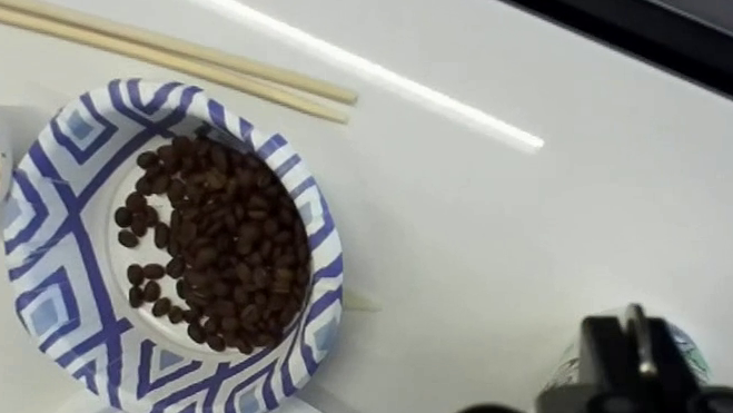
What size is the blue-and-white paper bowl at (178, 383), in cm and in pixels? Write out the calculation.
Real size ≈ 14.8 cm
Edge pixels: (28, 152), (323, 360)
Apparent size = √((323 - 28)² + (360 - 152)²) = 361 px
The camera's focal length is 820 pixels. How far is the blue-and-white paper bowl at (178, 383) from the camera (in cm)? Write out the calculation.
Distance from the camera = focal length × real size / apparent size = 820 × 14.8 / 361 = 33.6 cm
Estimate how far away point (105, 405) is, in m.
0.396
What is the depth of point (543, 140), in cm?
33.9
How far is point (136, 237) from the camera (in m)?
0.378
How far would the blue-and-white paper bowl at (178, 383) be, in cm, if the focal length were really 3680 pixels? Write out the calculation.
Distance from the camera = focal length × real size / apparent size = 3680 × 14.8 / 361 = 150.9 cm
